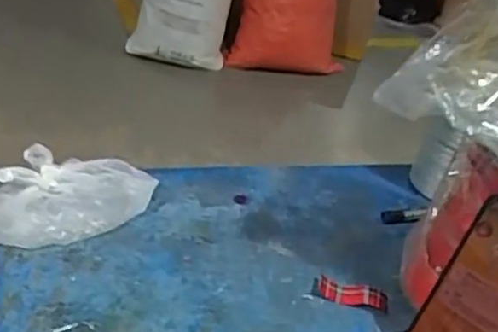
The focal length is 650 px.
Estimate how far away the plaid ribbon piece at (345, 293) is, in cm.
61.3
